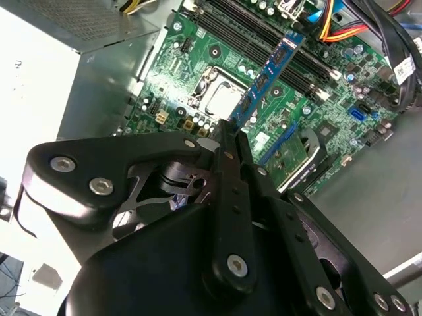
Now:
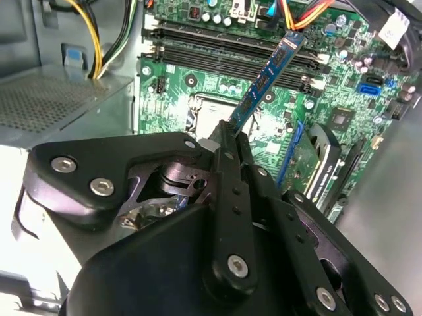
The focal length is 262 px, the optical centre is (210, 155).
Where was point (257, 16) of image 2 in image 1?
[297, 17]
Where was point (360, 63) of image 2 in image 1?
[360, 90]
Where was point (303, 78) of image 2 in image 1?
[311, 85]
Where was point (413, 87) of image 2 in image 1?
[389, 124]
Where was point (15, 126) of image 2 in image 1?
[61, 25]
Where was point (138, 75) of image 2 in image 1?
[165, 27]
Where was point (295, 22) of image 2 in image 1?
[328, 35]
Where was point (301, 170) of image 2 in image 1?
[285, 162]
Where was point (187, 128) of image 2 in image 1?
[194, 95]
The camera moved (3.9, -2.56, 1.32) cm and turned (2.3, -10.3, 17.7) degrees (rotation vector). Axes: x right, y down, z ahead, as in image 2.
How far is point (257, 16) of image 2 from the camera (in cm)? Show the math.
Same point in image 1: (297, 17)
Lens distortion: small
Corrected for the turn = (297, 17) rotated by (-2.3, 10.3, -17.7) degrees = (301, -6)
Shift in x = 301 − 257 = 44 px
Pixels from centre = 301 − 210 = 91 px
Depth = (focal length × move right − pixels from centre × move ahead) ÷ shift = (262 × 3.9 − 91 × 1.32) ÷ 44 = (1021.8 − 120.12) ÷ 44 = 901.68 ÷ 44 = 20.5 cm
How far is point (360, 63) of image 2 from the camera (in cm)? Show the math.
Same point in image 1: (360, 90)
Lens distortion: small
Corrected for the turn = (360, 90) rotated by (-2.3, 10.3, -17.7) degrees = (397, 39)
Shift in x = 397 − 360 = 37 px
Pixels from centre = 397 − 210 = 187 px
Depth = (focal length × move right − pixels from centre × move ahead) ÷ shift = (262 × 3.9 − 187 × 1.32) ÷ 37 = (1021.8 − 246.84) ÷ 37 = 774.96 ÷ 37 = 20.9 cm
